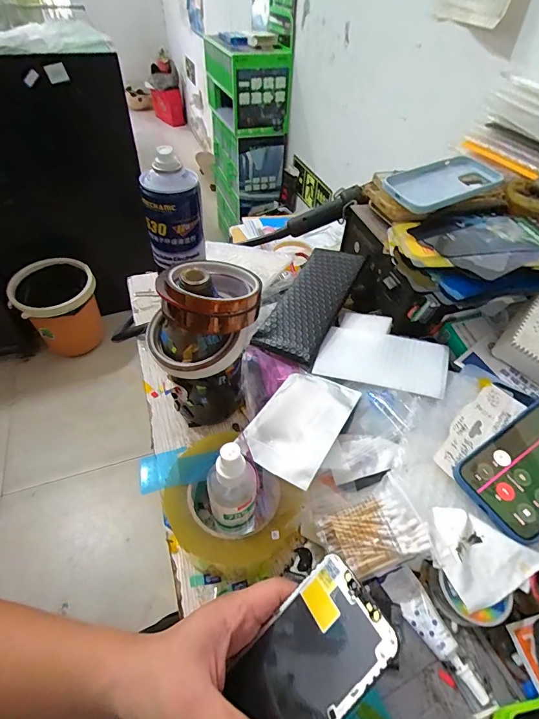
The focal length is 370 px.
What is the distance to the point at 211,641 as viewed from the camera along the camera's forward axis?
24.0 cm

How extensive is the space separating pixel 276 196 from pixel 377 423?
1540 mm

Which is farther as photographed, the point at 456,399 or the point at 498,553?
the point at 456,399

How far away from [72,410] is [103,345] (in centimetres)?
32.2

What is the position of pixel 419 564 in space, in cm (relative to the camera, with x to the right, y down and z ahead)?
(13.3, 18.2, 33.0)

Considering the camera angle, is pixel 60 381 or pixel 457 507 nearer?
pixel 457 507

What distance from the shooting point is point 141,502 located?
1073 mm

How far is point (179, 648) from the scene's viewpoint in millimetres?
240

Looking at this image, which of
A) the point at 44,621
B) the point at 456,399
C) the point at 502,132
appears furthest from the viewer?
the point at 502,132

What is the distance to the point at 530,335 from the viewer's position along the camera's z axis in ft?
1.301

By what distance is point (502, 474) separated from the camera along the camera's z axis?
0.340 metres

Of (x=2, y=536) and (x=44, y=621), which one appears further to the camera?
(x=2, y=536)

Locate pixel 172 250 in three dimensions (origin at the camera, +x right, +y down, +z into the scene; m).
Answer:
(-0.115, -0.129, 0.440)

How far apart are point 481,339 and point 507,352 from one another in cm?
4.6

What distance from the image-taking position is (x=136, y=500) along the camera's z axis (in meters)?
1.074

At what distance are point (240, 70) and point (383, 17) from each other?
544 millimetres

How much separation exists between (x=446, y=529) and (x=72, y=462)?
3.877 ft

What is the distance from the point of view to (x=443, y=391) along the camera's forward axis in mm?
398

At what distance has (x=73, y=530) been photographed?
3.410 ft

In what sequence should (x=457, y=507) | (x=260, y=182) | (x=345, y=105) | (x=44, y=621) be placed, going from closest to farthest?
(x=44, y=621), (x=457, y=507), (x=345, y=105), (x=260, y=182)

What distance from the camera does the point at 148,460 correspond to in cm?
34.7

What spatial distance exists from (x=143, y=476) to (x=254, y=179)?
61.10 inches

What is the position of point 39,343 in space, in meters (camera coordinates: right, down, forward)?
(-0.882, -0.061, 1.419)
